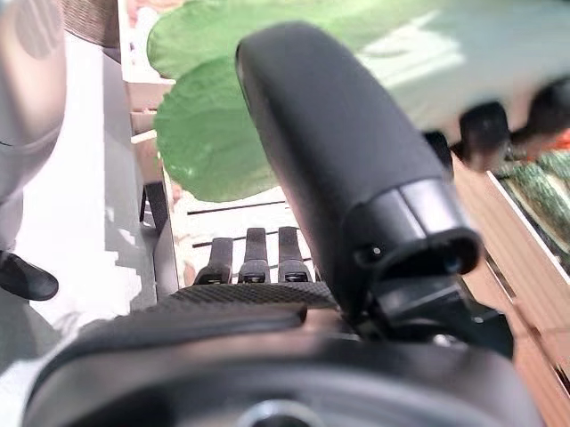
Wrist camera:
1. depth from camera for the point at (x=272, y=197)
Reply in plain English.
61.3 cm or so.
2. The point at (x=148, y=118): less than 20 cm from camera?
no
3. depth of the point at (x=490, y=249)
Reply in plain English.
35.7 cm from the camera.
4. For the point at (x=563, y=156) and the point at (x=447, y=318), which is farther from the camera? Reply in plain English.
The point at (x=563, y=156) is more distant.
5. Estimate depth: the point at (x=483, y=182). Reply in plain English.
35.9 cm or so.
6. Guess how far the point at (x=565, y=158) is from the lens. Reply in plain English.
Maybe 32.6 cm.
